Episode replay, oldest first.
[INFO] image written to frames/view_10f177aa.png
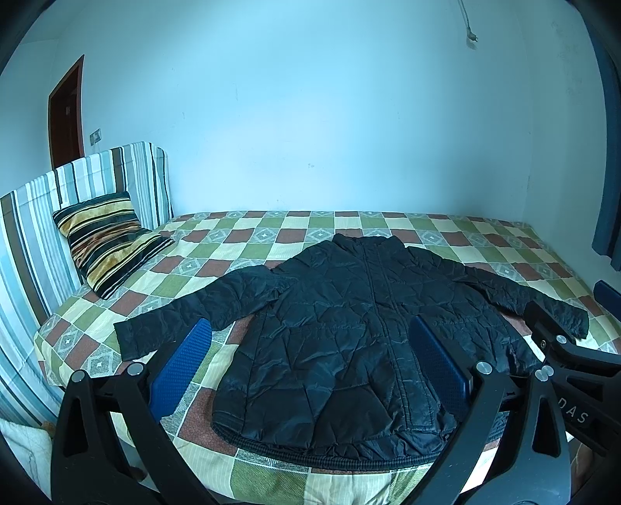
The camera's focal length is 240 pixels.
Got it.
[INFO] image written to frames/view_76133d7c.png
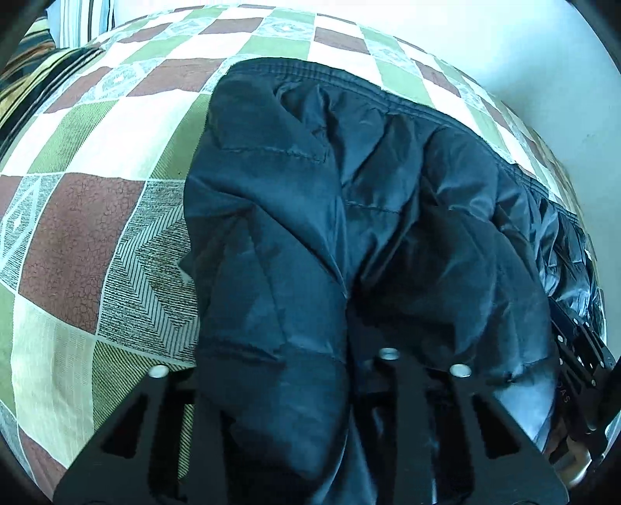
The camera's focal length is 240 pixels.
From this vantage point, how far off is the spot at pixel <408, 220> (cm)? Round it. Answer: Roughly 12 centimetres
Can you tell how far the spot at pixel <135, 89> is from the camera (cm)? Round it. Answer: Roughly 16 centimetres
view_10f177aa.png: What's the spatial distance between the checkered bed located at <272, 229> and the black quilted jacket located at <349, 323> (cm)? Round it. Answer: Roughly 54 centimetres
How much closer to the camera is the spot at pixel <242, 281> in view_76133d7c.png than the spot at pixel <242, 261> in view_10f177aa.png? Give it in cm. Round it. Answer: 61 centimetres
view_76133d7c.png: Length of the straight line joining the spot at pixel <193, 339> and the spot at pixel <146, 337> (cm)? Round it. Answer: Roughly 3 centimetres
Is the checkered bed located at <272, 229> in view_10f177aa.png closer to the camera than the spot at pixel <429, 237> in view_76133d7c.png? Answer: No
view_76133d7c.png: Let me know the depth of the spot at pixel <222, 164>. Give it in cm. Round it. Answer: Roughly 9 centimetres
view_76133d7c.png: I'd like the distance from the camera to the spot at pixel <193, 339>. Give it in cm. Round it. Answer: Roughly 10 centimetres
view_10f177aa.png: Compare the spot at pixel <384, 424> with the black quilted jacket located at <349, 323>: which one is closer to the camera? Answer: The spot at pixel <384, 424>
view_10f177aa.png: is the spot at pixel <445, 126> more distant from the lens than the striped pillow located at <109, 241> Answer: Yes
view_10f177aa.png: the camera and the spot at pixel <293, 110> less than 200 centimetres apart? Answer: Yes
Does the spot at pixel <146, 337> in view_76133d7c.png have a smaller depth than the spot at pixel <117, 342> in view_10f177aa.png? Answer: Yes
